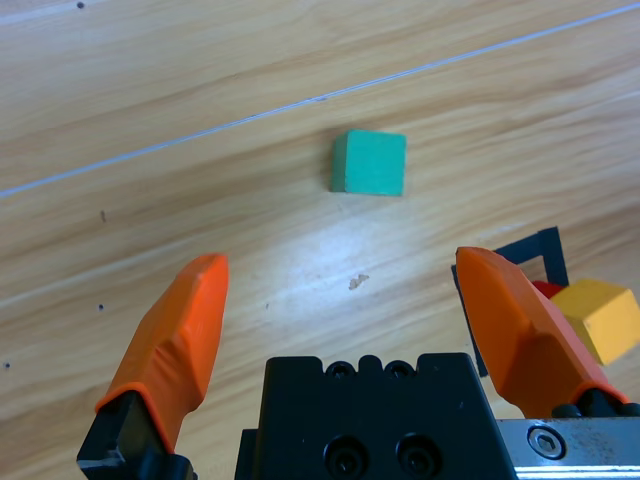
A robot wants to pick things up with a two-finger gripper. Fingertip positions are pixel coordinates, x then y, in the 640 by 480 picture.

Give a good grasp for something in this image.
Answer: [[310, 158], [410, 168]]

